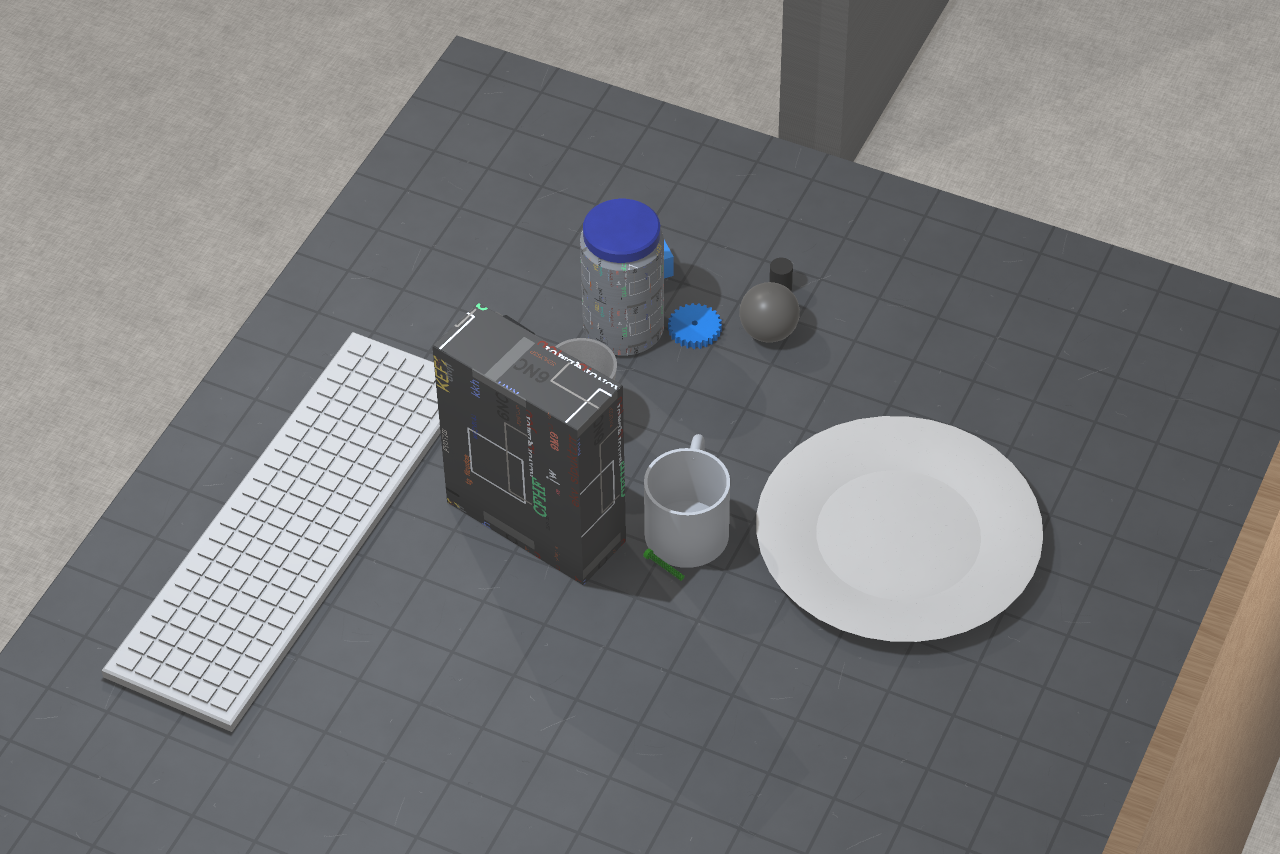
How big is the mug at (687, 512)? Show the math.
Real size ≈ 10.5 cm
Opposite edges: (687, 448), (687, 567)
Apparent size = 567 - 448 = 119 px
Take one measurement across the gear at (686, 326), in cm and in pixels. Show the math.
Real size ≈ 5.0 cm
Opposite edges: (668, 326), (721, 326)
Apparent size = 721 - 668 = 53 px
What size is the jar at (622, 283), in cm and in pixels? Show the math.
Real size ≈ 15.2 cm
Opposite edges: (622, 199), (622, 354)
Apparent size = 354 - 199 = 155 px
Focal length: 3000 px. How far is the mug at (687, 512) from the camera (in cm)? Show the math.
Depth = focal length · real size / apparent size = 3000 · 10.5 / 119 = 264.7 cm
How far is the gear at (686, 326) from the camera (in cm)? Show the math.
Depth = focal length · real size / apparent size = 3000 · 5.0 / 53 = 283.0 cm
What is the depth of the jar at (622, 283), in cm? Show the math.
Depth = focal length · real size / apparent size = 3000 · 15.2 / 155 = 294.2 cm
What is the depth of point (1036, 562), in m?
2.644
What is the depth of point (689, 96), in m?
4.061
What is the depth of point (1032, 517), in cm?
267.8
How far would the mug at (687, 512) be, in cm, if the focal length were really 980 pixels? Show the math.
Depth = focal length · real size / apparent size = 980 · 10.5 / 119 = 86.5 cm
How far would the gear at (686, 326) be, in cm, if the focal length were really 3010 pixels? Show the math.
Depth = focal length · real size / apparent size = 3010 · 5.0 / 53 = 284.0 cm
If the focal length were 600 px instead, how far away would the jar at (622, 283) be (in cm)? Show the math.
Depth = focal length · real size / apparent size = 600 · 15.2 / 155 = 58.8 cm
